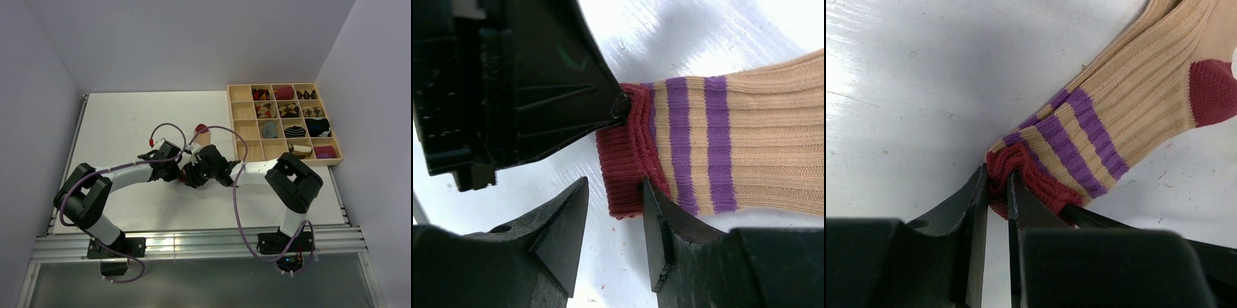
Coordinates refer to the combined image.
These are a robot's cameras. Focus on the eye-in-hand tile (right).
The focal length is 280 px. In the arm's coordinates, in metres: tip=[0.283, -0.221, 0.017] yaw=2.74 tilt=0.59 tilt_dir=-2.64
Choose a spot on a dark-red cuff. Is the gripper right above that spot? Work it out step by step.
Dark-red cuff: pixel (1018, 163)
Where the gripper would land: (999, 173)
Error right in the picture ≈ 0.010 m
Error up in the picture ≈ 0.005 m
Picture right, in the arm's axes = (cos(yaw), sin(yaw)) = (cos(2.74), sin(2.74)) = (-0.920, 0.391)
Picture up, in the arm's axes = (-sin(yaw), cos(yaw)) = (-0.391, -0.920)
Move = error right × picture right + error up × picture up = 0.010 × (-0.920, 0.391) + 0.005 × (-0.391, -0.920) = (-0.011, -0.001) m
Target = tip + move = (0.283, -0.221) + (-0.011, -0.001) = (0.272, -0.222) m
Distance to move = √((-0.011)² + (-0.001)²) = 0.011 m
Lined up (within 0.02 m)? 0.011 < 0.02, so yes
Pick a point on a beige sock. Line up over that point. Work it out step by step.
Beige sock: pixel (1138, 103)
Where the gripper would land: (999, 173)
Error right in the picture ≈ 0.093 m
Error up in the picture ≈ 0.027 m
Picture right, in the arm's axes = (cos(yaw), sin(yaw)) = (cos(2.74), sin(2.74)) = (-0.920, 0.391)
Picture up, in the arm's axes = (-sin(yaw), cos(yaw)) = (-0.391, -0.920)
Move = error right × picture right + error up × picture up = 0.093 × (-0.920, 0.391) + 0.027 × (-0.391, -0.920) = (-0.096, 0.012) m
Target = tip + move = (0.283, -0.221) + (-0.096, 0.012) = (0.187, -0.209) m
Distance to move = √((-0.096)² + 0.012²) = 0.097 m
Lined up already (within 0.02 m)? 0.097 ≥ 0.02, so no
